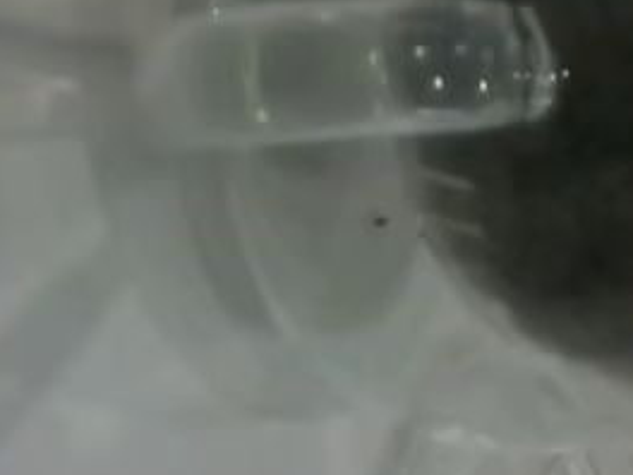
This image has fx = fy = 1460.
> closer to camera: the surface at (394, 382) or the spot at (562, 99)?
The spot at (562, 99).
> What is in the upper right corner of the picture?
It's a dark, blurry area, too unclear to identify.
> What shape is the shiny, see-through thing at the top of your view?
Long with rounded ends
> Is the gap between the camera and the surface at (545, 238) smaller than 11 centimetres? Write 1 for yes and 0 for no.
0
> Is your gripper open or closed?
Can't tell from this view
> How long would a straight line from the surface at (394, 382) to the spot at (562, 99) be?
Approx. 9.3 centimetres.
